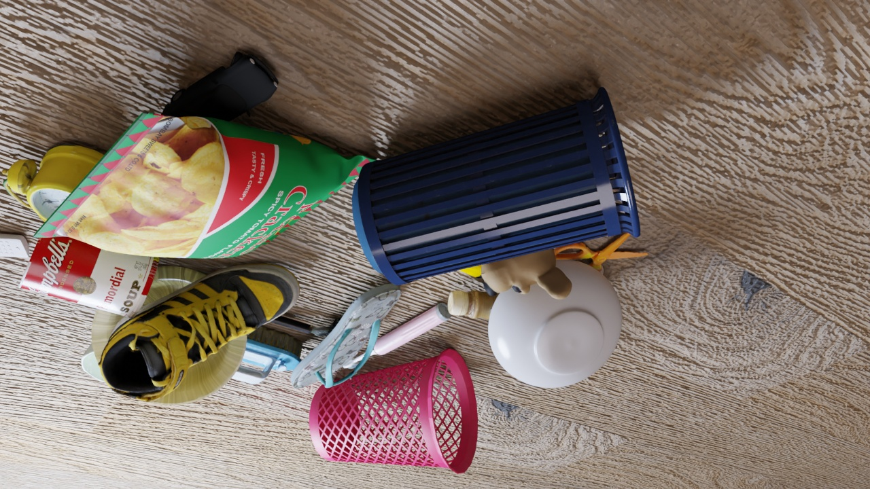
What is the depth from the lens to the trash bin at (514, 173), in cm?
60.1
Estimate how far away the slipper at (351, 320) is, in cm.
88.3
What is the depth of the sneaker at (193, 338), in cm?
73.0
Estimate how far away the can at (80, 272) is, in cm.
69.4
